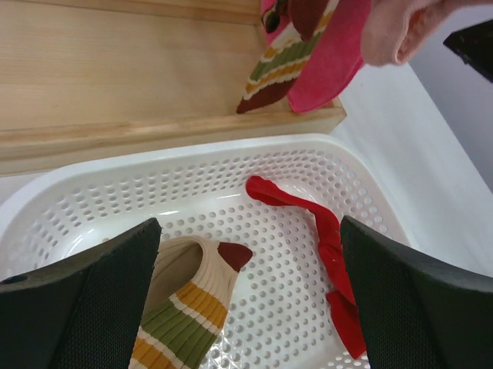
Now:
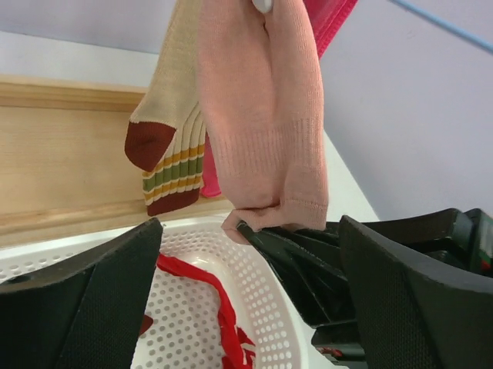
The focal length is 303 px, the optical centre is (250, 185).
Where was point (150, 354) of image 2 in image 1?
[252, 287]
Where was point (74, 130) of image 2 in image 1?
[137, 37]
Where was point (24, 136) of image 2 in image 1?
[84, 41]
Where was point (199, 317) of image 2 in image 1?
[297, 251]
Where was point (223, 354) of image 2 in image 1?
[326, 290]
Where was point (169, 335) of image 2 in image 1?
[269, 269]
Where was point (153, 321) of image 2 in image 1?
[252, 253]
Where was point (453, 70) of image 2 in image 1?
out of view
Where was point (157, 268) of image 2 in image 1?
[248, 196]
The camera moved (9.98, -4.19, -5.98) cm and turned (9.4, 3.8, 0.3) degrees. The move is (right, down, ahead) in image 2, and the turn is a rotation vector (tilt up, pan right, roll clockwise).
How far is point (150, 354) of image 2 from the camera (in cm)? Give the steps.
In image 1: (252, 287)
Lens distortion: small
With the camera's turn undone = (252, 287) rotated by (-9.4, -3.8, -0.3) degrees = (232, 346)
Disparity in x = 232 - 150 = 82 px
Pixels from centre = 232 - 250 = -18 px
Depth = (focal length * move right - pixels from centre * move ahead) / disparity = (303 * 9.98 - (-18) * (-5.98)) / 82 = (3023.94 - 107.64) / 82 = 2916.3 / 82 = 35.6 cm
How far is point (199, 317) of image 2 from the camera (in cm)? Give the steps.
In image 1: (297, 251)
Lens distortion: small
With the camera's turn undone = (297, 251) rotated by (-9.4, -3.8, -0.3) degrees = (279, 305)
Disparity in x = 279 - 199 = 80 px
Pixels from centre = 279 - 250 = 29 px
Depth = (focal length * move right - pixels from centre * move ahead) / disparity = (303 * 9.98 - 29 * (-5.98)) / 80 = (3023.94 - (-173.42)) / 80 = 3197.36 / 80 = 40.0 cm
